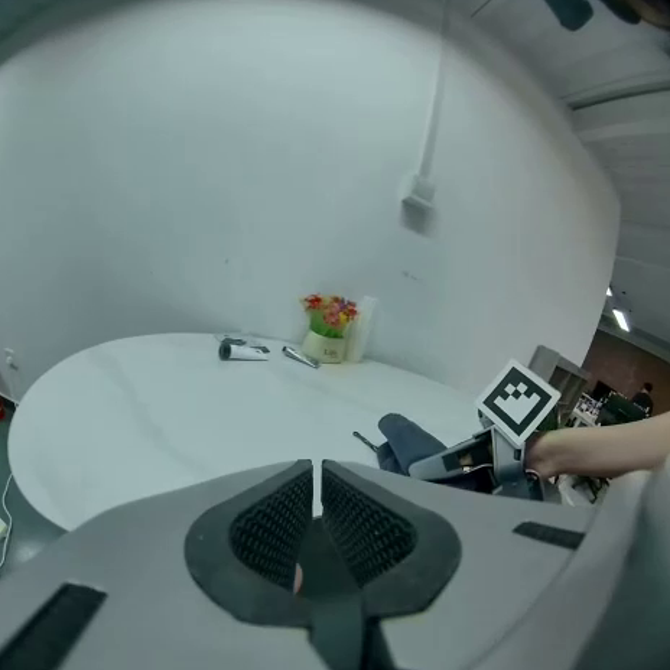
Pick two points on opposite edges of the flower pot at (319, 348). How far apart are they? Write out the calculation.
True size ≈ 12.9 cm
Edge pixels: (302, 343), (344, 352)
Size in pixels = √((344 − 302)² + (352 − 343)²) = 43 px
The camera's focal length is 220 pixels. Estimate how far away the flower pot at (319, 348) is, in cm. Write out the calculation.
Depth = focal length × true size / size in pixels = 220 × 12.9 / 43 = 66.0 cm
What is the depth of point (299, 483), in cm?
9.1
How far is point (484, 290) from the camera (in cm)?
73.3
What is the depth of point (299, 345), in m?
0.706
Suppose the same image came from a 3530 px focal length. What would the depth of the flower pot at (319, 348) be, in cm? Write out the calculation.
Depth = focal length × true size / size in pixels = 3530 × 12.9 / 43 = 1059.0 cm
